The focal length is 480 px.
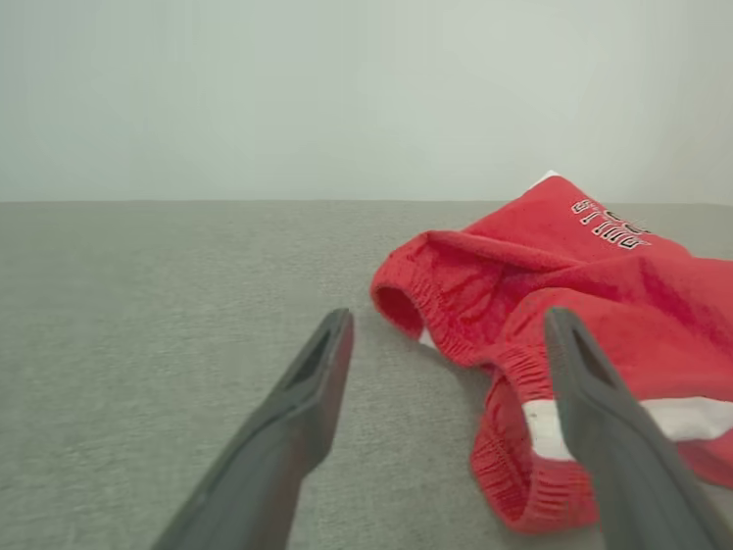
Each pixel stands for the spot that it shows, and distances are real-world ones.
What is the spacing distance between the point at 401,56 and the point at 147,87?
276 millimetres

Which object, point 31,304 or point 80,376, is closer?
point 80,376

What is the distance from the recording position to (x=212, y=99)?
0.562 metres

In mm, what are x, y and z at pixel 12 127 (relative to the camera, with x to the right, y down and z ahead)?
(-355, -148, 541)

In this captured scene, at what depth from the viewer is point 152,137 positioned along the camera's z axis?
0.568 metres

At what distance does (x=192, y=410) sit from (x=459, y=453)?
0.390 feet

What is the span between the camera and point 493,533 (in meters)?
0.173

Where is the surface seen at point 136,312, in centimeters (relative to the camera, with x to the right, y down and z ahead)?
(-12.2, 2.1, 27.7)

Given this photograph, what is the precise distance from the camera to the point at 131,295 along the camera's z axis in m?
0.292

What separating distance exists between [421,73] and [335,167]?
15.4cm

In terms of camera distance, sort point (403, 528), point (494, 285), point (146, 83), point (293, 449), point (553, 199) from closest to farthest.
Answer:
point (293, 449)
point (403, 528)
point (494, 285)
point (553, 199)
point (146, 83)

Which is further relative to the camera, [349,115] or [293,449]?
[349,115]

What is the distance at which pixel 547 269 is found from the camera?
0.260 metres

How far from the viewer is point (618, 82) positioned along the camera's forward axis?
63.1cm

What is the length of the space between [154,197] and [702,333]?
571mm

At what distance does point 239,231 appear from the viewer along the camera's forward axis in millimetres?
373

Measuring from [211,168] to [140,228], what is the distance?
9.60 inches

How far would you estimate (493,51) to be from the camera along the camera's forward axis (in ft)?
1.928

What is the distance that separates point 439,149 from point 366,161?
0.097 m

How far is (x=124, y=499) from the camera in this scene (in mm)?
184

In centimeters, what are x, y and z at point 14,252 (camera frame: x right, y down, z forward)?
(-21.9, -1.3, 33.2)

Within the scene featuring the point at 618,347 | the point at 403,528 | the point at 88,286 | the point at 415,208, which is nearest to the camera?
the point at 403,528
